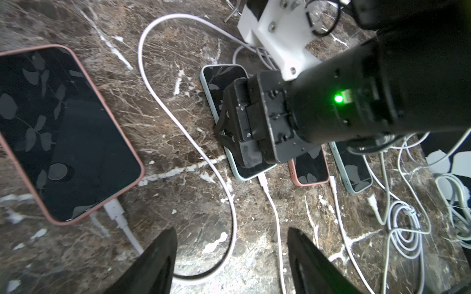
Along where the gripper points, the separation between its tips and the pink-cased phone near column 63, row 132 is 7.1 cm.
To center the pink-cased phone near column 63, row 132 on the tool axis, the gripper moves 14.8 cm to the left and 3.0 cm up.
